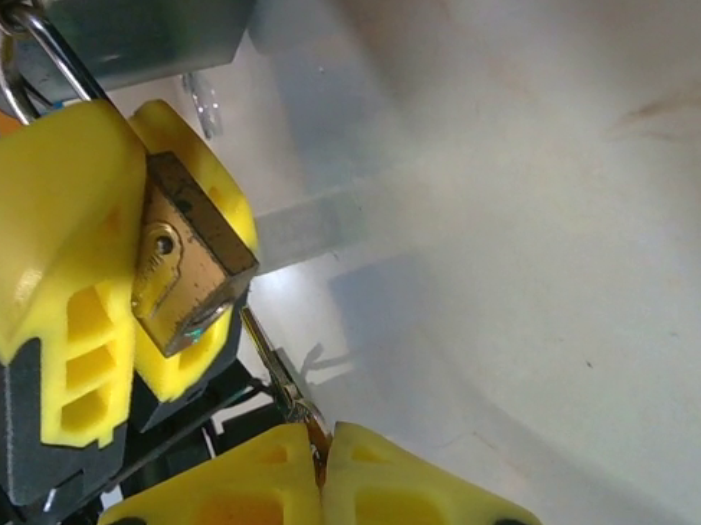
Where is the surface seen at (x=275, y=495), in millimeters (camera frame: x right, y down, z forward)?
(-9, 29, 71)

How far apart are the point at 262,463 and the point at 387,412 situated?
13.2 centimetres

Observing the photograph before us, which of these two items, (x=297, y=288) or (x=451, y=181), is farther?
(x=297, y=288)

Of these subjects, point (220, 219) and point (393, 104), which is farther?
point (393, 104)

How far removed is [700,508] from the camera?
72 mm

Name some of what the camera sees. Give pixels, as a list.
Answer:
- key (275, 368)

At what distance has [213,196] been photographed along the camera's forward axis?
0.332 ft

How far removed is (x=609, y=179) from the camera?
2.62 inches

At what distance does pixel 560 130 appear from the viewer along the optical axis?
0.234 feet

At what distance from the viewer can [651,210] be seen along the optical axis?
0.063m

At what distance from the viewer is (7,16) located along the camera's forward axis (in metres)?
0.103

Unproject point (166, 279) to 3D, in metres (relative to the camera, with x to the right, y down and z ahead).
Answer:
(-0.031, 0.003, 0.094)

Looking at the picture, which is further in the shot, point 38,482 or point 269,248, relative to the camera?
point 269,248

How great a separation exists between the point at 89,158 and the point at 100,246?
0.014m

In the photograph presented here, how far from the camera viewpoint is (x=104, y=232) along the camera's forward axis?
0.282ft

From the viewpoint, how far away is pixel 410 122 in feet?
0.359

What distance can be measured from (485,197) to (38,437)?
86 mm
